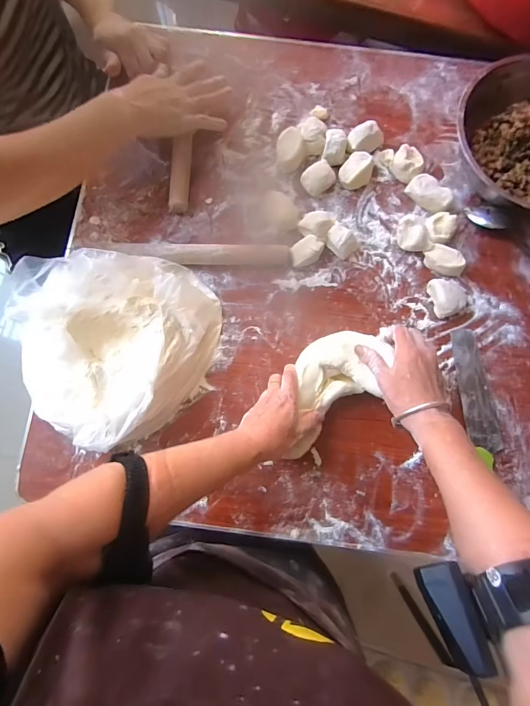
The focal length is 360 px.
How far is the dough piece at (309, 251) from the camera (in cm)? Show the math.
Edge pixels: (289, 249), (323, 249)
True span ~ 4.7 cm
Apparent span = 323 - 289 = 34 px
Distance from the camera = focal length * true span / apparent span = 360 * 4.7 / 34 = 49.8 cm
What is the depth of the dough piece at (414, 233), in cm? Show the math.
Edge pixels: (414, 215), (414, 252)
True span ~ 5.4 cm
Apparent span = 252 - 215 = 37 px
Distance from the camera = focal length * true span / apparent span = 360 * 5.4 / 37 = 52.5 cm
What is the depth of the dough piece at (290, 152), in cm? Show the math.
Edge pixels: (290, 126), (290, 173)
True span ~ 7.1 cm
Apparent span = 173 - 126 = 47 px
Distance from the camera = focal length * true span / apparent span = 360 * 7.1 / 47 = 54.4 cm
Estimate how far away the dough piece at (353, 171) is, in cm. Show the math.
Edge pixels: (356, 151), (356, 190)
True span ~ 5.7 cm
Apparent span = 190 - 151 = 39 px
Distance from the camera = focal length * true span / apparent span = 360 * 5.7 / 39 = 52.6 cm
